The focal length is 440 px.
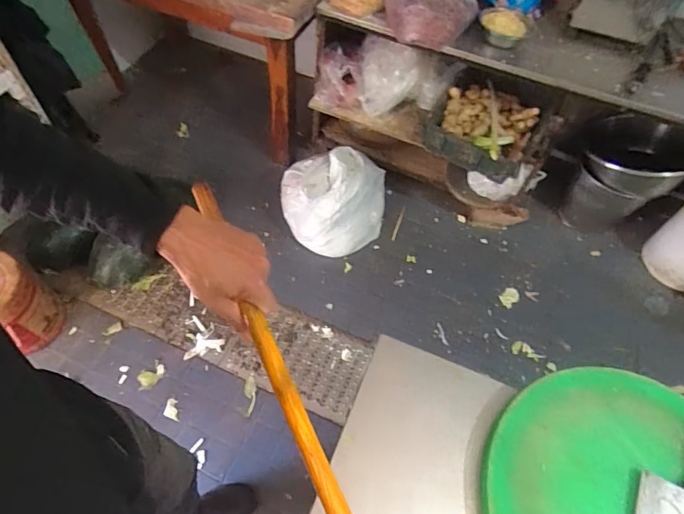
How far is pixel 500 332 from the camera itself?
1662 millimetres

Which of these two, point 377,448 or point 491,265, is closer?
point 377,448

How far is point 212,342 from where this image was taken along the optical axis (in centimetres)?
156.5

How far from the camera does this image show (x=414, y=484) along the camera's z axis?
2.255ft

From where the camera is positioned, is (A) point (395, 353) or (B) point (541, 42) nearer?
(A) point (395, 353)

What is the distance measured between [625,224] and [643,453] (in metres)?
1.51

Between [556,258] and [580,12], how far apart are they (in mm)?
925

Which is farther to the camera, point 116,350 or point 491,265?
point 491,265

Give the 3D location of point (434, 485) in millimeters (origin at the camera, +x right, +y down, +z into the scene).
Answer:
(140, 348, 683)

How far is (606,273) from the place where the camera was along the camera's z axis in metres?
1.83

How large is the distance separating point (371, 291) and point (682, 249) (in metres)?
1.14

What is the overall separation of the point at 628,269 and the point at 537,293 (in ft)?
1.34

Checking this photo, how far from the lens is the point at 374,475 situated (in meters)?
0.69

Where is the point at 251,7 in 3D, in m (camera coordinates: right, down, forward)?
(-0.284, -0.782, 1.350)

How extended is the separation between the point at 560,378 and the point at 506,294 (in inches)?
41.65

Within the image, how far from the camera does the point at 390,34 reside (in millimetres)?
1427

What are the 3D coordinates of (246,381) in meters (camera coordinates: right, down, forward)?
(-0.331, 0.427, 1.509)

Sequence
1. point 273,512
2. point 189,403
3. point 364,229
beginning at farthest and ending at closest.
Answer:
point 364,229, point 189,403, point 273,512

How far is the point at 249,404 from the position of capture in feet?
4.84

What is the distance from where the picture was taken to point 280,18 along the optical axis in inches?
52.65

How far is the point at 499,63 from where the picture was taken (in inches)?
52.73

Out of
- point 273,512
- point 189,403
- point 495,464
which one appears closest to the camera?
point 495,464

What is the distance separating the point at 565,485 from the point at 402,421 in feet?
0.79
